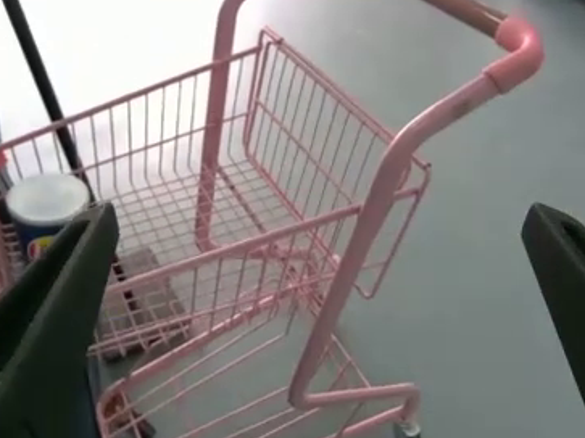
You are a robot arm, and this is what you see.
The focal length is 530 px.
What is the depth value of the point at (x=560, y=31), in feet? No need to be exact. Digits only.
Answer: 9
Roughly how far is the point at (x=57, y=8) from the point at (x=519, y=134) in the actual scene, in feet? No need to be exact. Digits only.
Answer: 7
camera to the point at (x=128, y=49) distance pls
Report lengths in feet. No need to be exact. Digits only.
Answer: 8
